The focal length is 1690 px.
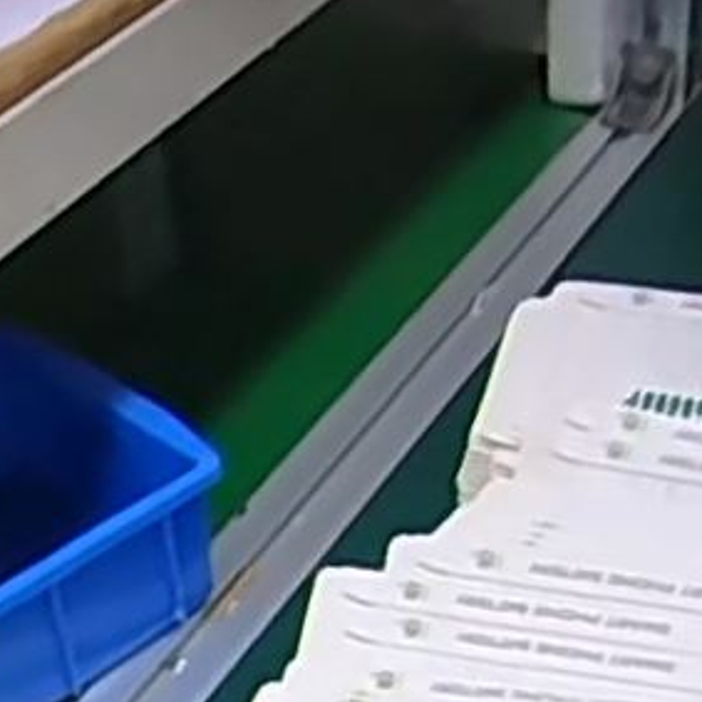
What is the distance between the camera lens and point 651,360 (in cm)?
61.7

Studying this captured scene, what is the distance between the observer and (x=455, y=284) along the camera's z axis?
784 millimetres

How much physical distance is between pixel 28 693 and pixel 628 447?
22.4 centimetres

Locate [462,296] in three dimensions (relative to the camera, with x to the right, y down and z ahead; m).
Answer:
(0.051, -0.025, 0.776)

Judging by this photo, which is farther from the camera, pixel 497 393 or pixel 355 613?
pixel 497 393

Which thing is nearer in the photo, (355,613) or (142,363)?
(355,613)

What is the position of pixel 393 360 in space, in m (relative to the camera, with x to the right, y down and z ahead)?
(0.018, 0.004, 0.738)

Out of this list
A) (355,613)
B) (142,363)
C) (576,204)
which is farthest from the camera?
(142,363)

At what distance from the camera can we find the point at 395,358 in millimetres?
738

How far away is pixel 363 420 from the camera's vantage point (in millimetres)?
701

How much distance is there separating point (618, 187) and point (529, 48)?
116mm

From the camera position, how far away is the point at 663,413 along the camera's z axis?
596 millimetres

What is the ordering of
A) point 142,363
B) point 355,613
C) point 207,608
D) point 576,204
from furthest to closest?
point 142,363 > point 576,204 > point 207,608 > point 355,613

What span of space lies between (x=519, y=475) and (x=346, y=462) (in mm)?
103

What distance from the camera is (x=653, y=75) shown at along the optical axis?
879mm

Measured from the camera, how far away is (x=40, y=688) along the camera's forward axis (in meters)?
0.576

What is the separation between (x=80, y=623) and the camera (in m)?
0.588

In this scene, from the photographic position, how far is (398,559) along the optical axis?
565 mm

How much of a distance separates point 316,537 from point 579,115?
0.335 metres

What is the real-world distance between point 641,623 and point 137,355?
0.793m

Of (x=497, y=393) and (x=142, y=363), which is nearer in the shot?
(x=497, y=393)

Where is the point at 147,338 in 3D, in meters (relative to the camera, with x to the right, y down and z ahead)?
(-0.154, -0.009, 1.276)

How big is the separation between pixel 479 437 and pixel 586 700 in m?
0.120
